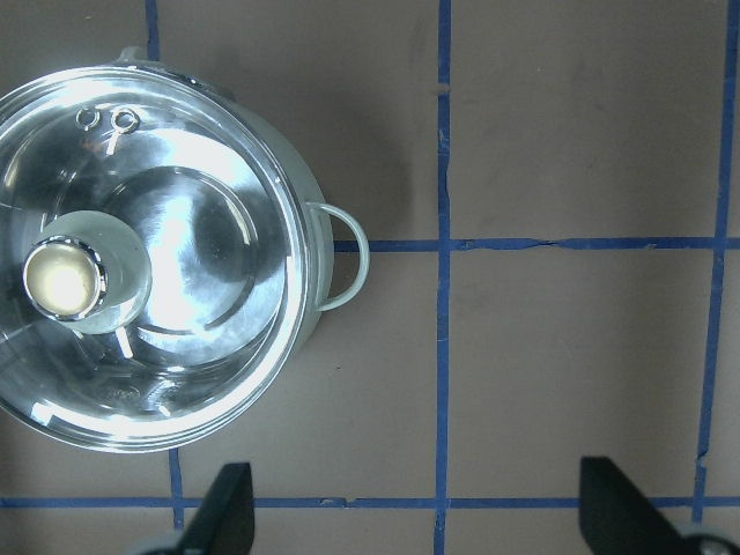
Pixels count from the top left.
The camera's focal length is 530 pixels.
> Along the approach direction, how far is the lid near (121, 141) past the fingertips?
About 0.239 meters
> What translation, sideways and vertical only, points the jaws at the lid near (121, 141)?
Left by 0.194 meters, up by 0.135 meters
